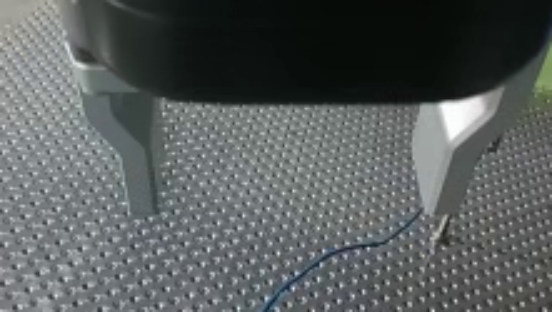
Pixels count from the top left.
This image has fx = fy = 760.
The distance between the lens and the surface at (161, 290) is 24 in.
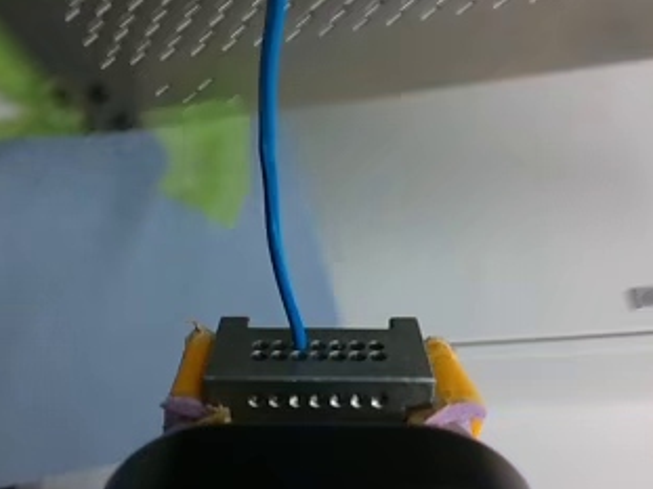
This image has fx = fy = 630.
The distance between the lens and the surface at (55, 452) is 32 in.
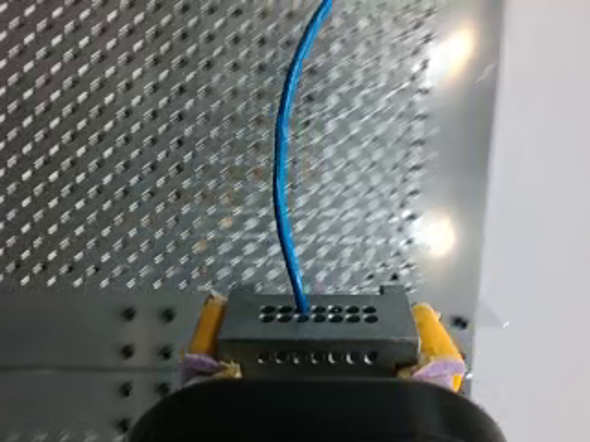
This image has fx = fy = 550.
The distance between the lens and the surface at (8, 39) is 17 in.
